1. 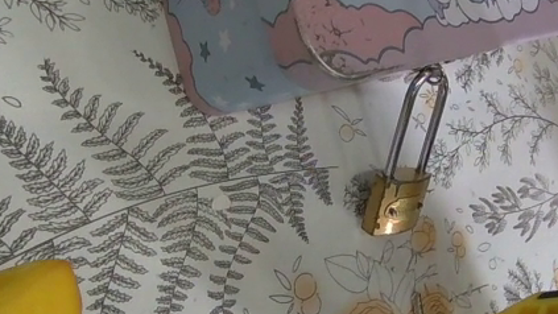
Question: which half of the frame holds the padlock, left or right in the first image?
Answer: Right.

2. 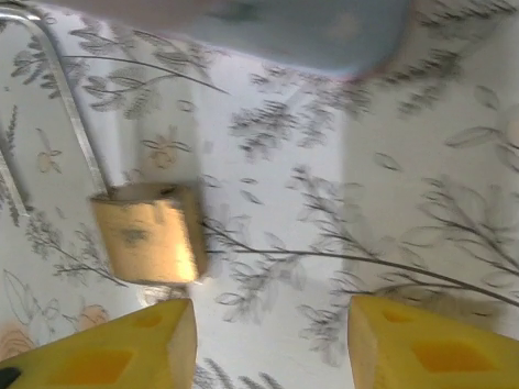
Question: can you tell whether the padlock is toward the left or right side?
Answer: Left.

